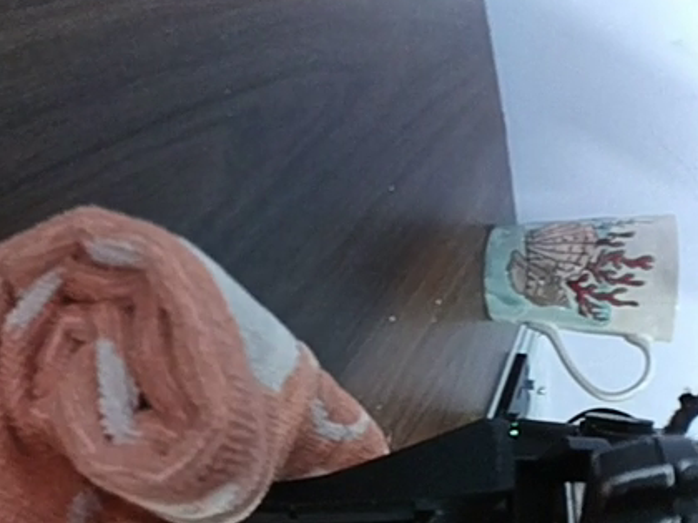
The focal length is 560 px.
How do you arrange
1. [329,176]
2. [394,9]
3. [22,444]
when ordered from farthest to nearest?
[394,9], [329,176], [22,444]

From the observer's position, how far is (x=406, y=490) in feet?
0.383

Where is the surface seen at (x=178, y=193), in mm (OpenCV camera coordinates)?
(-44, -18, 140)

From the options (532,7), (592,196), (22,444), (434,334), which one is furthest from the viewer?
(592,196)

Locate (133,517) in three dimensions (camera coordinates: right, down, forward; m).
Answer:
(-0.044, 0.051, 0.100)

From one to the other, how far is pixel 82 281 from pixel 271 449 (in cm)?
4.6

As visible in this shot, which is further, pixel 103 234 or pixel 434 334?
pixel 434 334

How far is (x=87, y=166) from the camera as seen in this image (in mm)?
114

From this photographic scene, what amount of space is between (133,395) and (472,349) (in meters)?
0.314

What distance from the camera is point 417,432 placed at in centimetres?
28.7

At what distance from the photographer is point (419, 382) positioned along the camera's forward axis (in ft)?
0.947

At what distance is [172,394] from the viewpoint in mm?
88

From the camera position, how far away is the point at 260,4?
0.165 m

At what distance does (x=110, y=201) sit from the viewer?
12.0 cm

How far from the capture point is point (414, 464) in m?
0.120

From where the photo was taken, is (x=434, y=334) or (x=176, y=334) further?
(x=434, y=334)

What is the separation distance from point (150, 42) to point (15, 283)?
0.070 metres

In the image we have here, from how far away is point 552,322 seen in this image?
1.246 feet

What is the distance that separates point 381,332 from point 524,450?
124 mm

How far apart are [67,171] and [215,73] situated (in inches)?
2.24

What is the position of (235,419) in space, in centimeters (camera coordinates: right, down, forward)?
(-1.9, 2.6, 8.7)

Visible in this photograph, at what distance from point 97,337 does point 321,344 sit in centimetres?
11.5

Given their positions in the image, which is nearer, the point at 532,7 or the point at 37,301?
the point at 37,301
